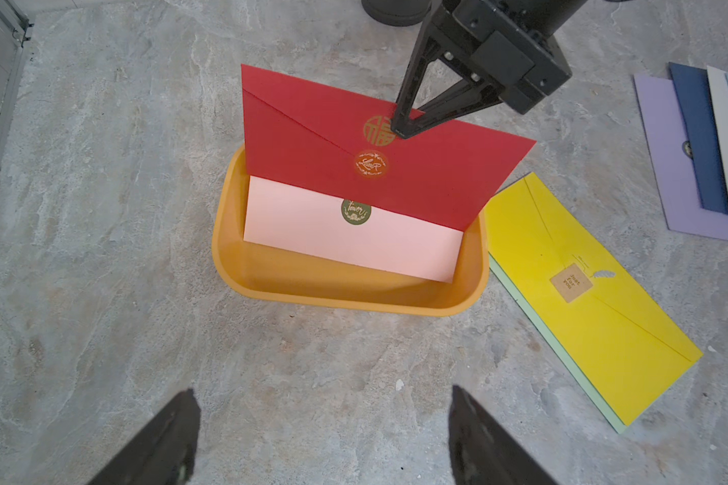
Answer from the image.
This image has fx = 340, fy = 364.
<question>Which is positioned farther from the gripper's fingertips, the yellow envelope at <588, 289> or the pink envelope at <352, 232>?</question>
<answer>the yellow envelope</answer>
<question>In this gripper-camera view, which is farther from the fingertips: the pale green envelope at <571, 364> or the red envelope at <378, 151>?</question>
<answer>the pale green envelope</answer>
